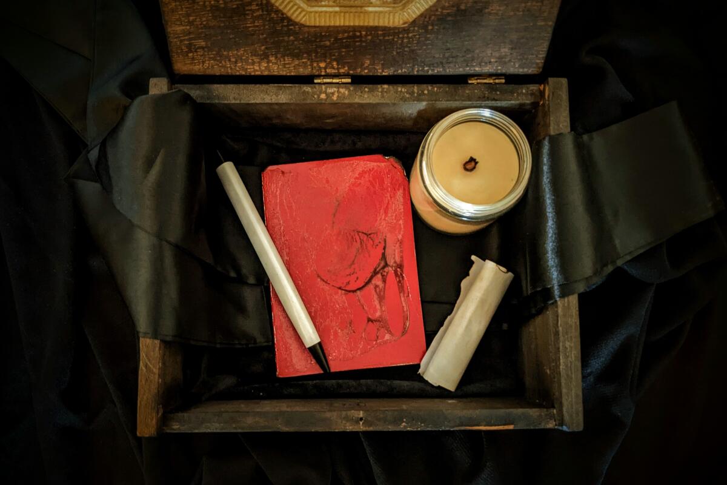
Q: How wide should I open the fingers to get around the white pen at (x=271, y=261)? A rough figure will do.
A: around 0.01 metres
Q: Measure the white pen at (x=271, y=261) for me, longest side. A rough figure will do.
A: around 0.15 metres
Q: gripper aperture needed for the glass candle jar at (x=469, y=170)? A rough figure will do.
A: around 0.07 metres
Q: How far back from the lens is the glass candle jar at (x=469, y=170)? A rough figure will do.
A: around 0.42 metres
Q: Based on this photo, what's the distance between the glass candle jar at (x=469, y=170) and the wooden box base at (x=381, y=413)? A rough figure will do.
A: around 0.15 metres
